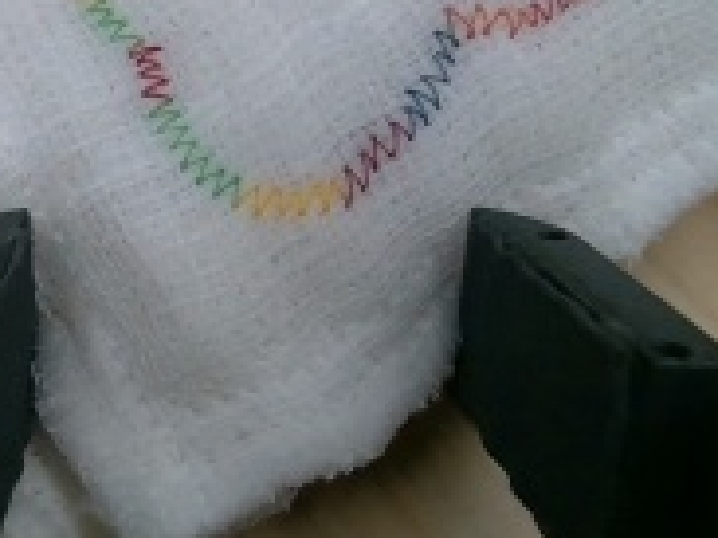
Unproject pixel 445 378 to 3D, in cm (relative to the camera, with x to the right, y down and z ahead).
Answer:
(0.9, 1.2, 9.9)

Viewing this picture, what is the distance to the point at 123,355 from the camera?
0.088m

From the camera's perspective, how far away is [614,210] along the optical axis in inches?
4.20

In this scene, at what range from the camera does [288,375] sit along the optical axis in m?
0.091

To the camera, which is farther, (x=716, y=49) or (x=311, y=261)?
(x=716, y=49)

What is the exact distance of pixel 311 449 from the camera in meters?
0.090

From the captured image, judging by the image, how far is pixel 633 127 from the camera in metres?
0.109

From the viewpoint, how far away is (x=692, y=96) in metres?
0.112

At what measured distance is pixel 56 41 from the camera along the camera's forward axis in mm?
93

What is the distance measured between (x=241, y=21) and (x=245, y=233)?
25 millimetres

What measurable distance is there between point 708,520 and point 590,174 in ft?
0.147

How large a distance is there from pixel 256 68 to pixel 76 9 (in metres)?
0.023

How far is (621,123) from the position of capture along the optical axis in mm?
108

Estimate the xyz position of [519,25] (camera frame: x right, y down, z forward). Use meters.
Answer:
(0.018, -0.028, 0.103)

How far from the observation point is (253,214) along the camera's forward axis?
92 mm

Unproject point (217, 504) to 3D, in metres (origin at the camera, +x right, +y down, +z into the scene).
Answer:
(-0.014, 0.023, 0.086)

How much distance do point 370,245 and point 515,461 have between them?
1.02 inches

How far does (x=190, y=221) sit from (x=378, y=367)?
0.083 ft

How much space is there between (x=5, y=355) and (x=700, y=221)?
0.100 metres

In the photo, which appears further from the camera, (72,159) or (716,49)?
(716,49)
